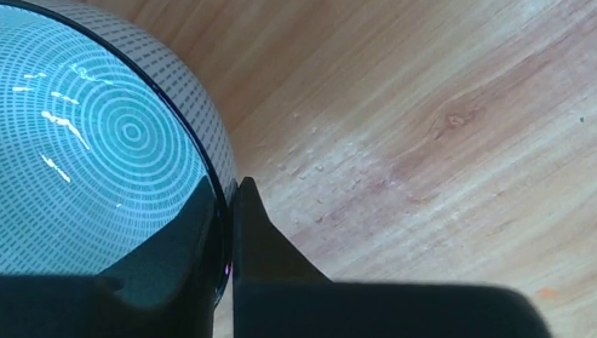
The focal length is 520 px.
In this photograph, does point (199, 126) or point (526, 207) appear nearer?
point (199, 126)

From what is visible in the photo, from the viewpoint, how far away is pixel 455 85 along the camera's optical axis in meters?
0.158

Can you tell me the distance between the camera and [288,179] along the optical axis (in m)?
0.187

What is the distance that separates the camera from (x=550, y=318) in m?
0.183

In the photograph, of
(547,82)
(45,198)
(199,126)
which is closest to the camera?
(199,126)

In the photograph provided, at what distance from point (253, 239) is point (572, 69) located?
10.6 cm

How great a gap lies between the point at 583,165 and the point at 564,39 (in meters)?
0.038

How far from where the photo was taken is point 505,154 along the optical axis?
0.535 ft

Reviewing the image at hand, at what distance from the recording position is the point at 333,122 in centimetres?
17.3

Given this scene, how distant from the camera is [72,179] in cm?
17.6

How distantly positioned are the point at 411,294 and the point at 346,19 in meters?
0.134

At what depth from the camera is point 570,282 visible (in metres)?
0.176

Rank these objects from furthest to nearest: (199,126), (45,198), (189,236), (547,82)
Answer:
(45,198) → (547,82) → (199,126) → (189,236)

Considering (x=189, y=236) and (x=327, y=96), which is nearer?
(x=189, y=236)

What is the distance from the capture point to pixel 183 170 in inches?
6.36

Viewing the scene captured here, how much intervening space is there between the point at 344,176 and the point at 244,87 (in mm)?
46

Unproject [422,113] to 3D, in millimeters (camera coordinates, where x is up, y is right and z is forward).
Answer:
(18, 38, 164)

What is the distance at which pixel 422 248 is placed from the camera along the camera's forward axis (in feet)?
0.605

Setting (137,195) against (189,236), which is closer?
(189,236)

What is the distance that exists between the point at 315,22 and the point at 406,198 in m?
0.065

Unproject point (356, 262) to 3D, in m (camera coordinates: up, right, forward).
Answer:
(-0.033, 0.020, 0.194)

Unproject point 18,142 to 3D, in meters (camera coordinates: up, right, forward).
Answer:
(0.009, -0.094, 0.167)
